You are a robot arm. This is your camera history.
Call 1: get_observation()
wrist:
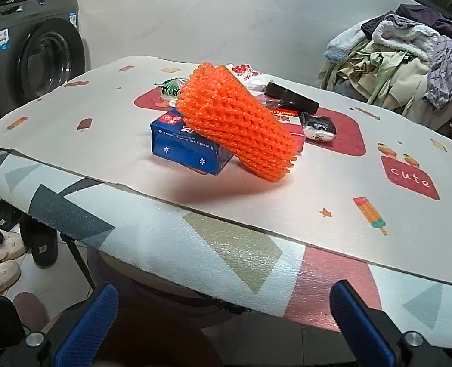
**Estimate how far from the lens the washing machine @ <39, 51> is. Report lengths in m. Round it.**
0.89

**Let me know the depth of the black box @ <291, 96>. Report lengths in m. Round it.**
0.39

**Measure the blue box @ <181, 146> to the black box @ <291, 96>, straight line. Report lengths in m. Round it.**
0.21

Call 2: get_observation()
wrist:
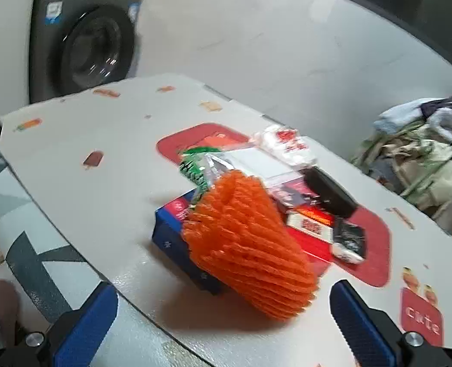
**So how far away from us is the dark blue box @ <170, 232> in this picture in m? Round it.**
0.21

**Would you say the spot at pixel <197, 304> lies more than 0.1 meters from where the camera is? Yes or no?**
Yes.

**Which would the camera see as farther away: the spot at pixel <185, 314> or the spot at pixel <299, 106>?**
spot at pixel <299, 106>

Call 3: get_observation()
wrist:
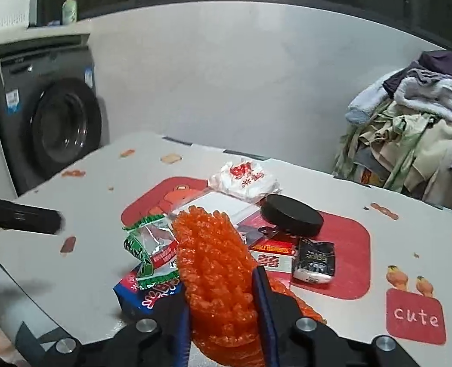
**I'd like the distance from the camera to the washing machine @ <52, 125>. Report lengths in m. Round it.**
1.05

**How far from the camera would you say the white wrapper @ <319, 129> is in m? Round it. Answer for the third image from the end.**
0.34

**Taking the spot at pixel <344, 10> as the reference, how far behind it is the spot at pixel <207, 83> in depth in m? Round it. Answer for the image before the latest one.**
0.36

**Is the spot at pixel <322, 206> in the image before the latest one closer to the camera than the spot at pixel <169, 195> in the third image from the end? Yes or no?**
No.

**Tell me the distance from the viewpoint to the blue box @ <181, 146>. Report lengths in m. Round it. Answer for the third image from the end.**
0.26

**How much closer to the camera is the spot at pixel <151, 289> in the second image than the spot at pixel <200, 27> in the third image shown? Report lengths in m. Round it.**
0.85

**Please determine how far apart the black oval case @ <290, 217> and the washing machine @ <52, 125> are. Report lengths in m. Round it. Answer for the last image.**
1.20

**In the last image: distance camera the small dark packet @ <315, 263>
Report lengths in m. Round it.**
0.29

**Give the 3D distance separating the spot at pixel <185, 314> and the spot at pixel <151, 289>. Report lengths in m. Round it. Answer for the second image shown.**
0.03

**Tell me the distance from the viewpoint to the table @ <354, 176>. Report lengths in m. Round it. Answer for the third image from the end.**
0.29

